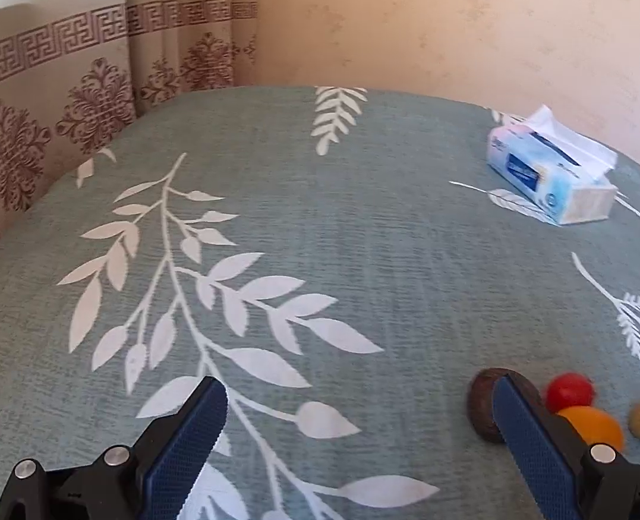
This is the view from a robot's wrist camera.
Q: Can you tell how far the spot at (609, 437) is from the camera?
(a) 0.244m (b) 0.111m
A: b
Q: What's the camera's distance to the spot at (594, 352)?
(a) 0.182m (b) 0.087m
A: a
Q: Measure the straight-line distance from the spot at (594, 352) to the spot at (466, 403).
(a) 0.186m (b) 0.563m (c) 0.323m (d) 0.107m
A: d
Q: So how much further back is the spot at (466, 403) than the spot at (372, 513), then?
(a) 0.027m (b) 0.038m
A: b
Q: Seen from the camera, which is farther off, the spot at (548, 312) or the spot at (270, 9)?
(a) the spot at (548, 312) (b) the spot at (270, 9)
A: b
Q: The spot at (104, 207) and the spot at (372, 513): distance?
(a) 0.291m (b) 0.611m
A: a
Q: What's the distance from my viewpoint to the spot at (104, 207)?
(a) 1.042m (b) 0.530m (c) 0.270m
A: c
Q: Compute the norm of the vector from the spot at (270, 9) to the spot at (609, 437).
(a) 1.143m (b) 2.332m (c) 4.757m (d) 9.704m
A: a
